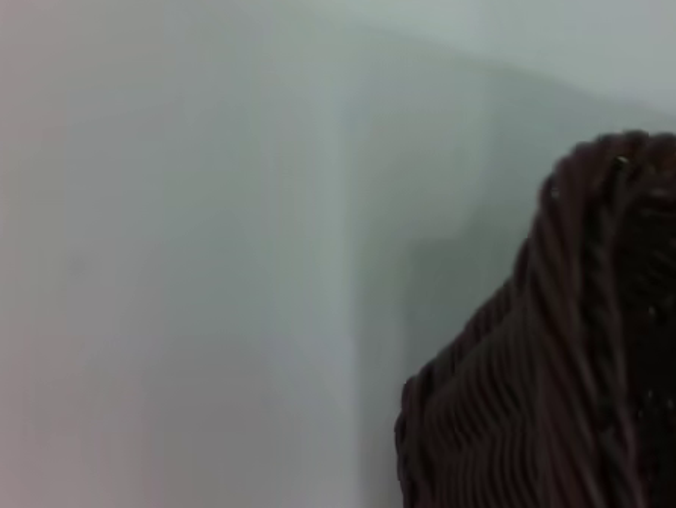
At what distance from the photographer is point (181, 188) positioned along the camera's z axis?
0.934 feet

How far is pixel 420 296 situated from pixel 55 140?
0.409 ft

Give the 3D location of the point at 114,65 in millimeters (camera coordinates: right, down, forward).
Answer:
(-70, -59, 288)

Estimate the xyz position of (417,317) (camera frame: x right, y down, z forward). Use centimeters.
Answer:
(2.6, 2.1, 30.3)

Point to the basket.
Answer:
(646,381)

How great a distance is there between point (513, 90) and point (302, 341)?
13.0cm

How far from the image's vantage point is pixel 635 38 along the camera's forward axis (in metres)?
0.372

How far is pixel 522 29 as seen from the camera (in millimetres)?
352

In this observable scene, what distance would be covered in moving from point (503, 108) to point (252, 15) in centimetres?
9.8

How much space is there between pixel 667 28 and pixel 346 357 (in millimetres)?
204

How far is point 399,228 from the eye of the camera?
0.309 m

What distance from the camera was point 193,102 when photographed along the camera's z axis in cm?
29.3

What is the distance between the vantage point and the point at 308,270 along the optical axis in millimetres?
293

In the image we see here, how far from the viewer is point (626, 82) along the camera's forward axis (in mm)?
364

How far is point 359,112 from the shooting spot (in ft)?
1.035
